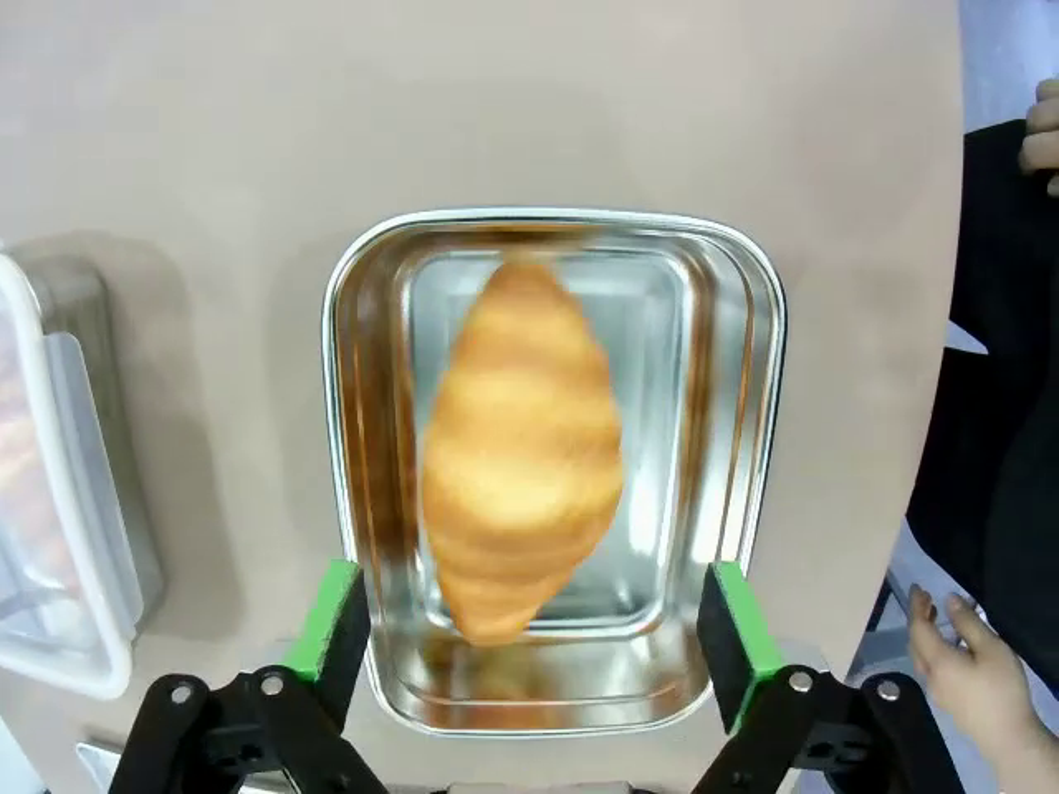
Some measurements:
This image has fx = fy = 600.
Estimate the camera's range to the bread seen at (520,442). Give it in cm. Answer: I'd say 17.0 centimetres.
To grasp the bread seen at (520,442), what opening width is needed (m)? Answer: About 0.062 metres across.
